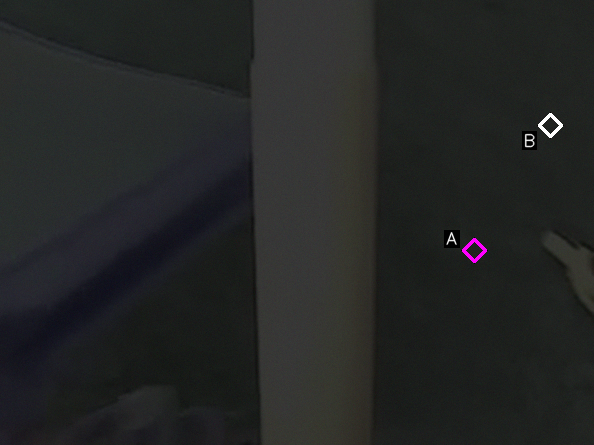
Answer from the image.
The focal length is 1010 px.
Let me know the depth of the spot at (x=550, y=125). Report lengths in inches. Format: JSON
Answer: {"estimate_in": 13.2}
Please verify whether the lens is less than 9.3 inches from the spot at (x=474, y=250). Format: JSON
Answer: {"estimate": false}
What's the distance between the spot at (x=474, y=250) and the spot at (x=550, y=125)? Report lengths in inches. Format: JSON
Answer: {"estimate_in": 1.9}
